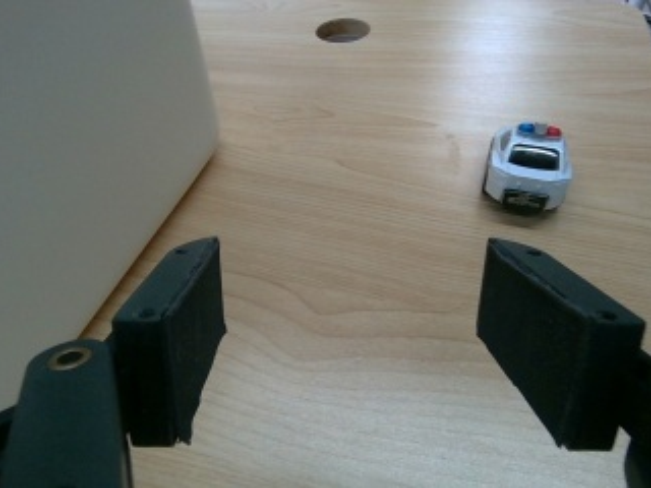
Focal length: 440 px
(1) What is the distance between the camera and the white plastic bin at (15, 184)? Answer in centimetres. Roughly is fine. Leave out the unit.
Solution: 15
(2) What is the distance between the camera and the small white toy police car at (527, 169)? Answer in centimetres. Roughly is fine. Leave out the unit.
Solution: 23
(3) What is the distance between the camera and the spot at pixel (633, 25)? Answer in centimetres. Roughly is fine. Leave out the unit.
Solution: 37
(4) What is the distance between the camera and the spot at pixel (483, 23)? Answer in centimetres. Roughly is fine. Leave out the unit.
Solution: 39
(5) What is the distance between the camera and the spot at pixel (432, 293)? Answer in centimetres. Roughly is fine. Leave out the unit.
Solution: 21
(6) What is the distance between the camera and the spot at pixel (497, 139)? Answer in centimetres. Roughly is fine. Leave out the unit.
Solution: 25
